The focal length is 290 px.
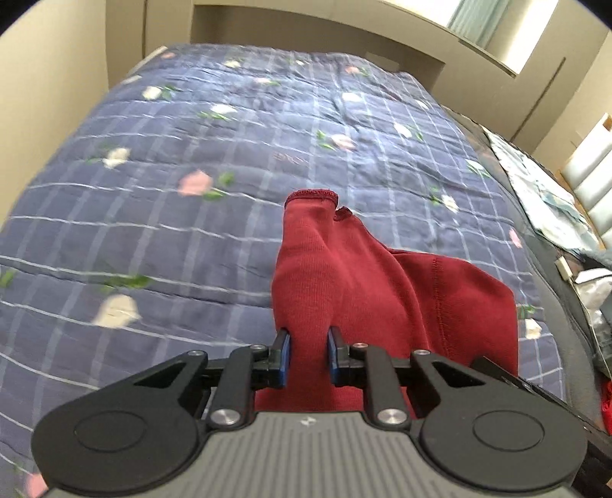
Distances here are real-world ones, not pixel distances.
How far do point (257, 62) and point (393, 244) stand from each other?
72.3 centimetres

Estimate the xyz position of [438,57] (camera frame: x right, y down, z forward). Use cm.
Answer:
(71.1, -114.6, 112.7)

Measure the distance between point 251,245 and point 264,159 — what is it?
17.2 centimetres

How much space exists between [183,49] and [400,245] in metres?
0.939

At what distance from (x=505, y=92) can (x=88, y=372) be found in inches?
83.86

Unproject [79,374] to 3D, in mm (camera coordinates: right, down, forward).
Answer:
(-235, 111, 202)

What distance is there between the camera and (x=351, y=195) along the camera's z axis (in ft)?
1.430

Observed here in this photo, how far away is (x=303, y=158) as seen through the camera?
1.518 feet

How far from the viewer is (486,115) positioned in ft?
4.511

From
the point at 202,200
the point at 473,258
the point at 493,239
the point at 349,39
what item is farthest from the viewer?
the point at 349,39

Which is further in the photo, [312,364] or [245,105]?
[245,105]

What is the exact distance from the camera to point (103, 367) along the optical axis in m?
0.215

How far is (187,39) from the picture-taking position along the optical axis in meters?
1.038

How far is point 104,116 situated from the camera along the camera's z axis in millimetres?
416

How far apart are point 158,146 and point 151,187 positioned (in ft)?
0.345

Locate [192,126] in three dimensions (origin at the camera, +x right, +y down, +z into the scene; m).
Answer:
(-0.215, -0.255, 0.444)

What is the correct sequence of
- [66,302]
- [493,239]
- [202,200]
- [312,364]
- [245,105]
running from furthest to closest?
[245,105] > [493,239] > [202,200] > [66,302] > [312,364]

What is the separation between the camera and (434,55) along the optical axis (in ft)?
3.678

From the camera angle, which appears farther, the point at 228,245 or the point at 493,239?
the point at 493,239

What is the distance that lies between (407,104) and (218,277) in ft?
2.497

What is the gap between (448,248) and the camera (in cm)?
40.8

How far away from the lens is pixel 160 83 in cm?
51.5

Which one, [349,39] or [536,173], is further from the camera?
[349,39]
